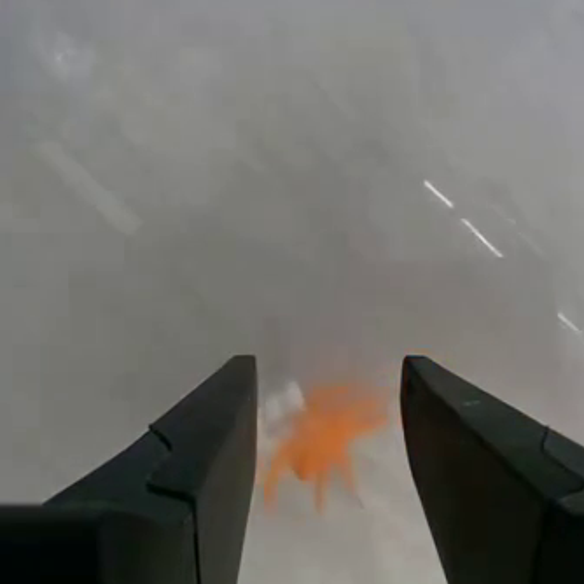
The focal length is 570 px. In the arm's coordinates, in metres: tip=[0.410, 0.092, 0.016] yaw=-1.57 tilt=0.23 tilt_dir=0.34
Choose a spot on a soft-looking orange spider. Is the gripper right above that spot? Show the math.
Soft-looking orange spider: at (340, 417)
Going straight down, the gripper lands at: (340, 361)
Offset right in the picture ≈ 0.000 m
Offset up in the picture ≈ -0.013 m
Picture right, in the arm's axes = (cos(yaw), sin(yaw)) = (cos(-1.57), sin(-1.57)) = (0.001, -1.000)
Picture up, in the arm's axes = (-sin(yaw), cos(yaw)) = (1.000, 0.001)
Move = offset right × picture right + offset up × picture up = 0.000 × (0.001, -1.000) + (-0.013) × (1.000, 0.001) = (-0.013, 0.000) m
Target = tip + move = (0.410, 0.092) + (-0.013, 0.000) = (0.397, 0.092) m
Length of the move = √((-0.013)² + 0.000²) = 0.013 m
Lined up (within 0.02 m)? 0.013 < 0.02, so yes
